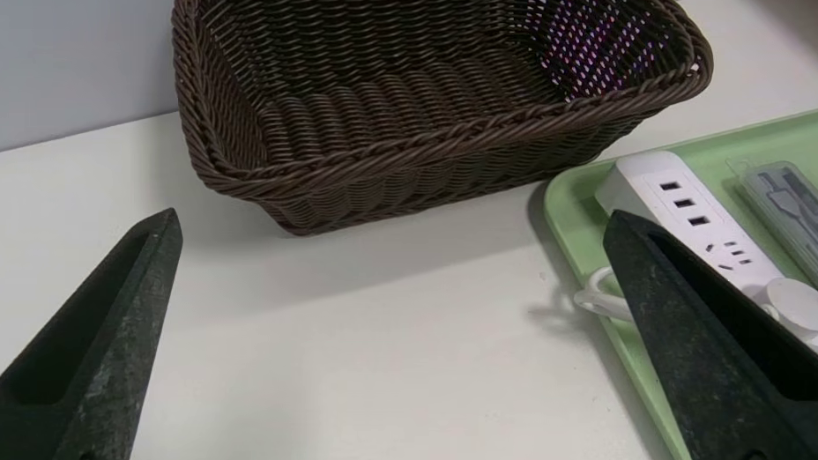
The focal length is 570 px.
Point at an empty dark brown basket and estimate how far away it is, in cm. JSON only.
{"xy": [436, 78], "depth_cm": 45.1}
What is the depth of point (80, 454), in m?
0.072
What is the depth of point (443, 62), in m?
0.462
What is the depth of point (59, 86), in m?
0.435
